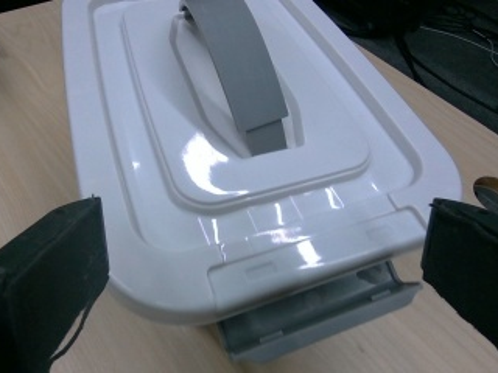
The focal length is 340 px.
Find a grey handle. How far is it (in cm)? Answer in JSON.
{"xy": [221, 17], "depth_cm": 15.0}
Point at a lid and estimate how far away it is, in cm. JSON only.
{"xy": [245, 218], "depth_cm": 13.9}
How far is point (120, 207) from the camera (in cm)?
12.9
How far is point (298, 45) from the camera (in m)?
0.205
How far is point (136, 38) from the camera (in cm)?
19.7
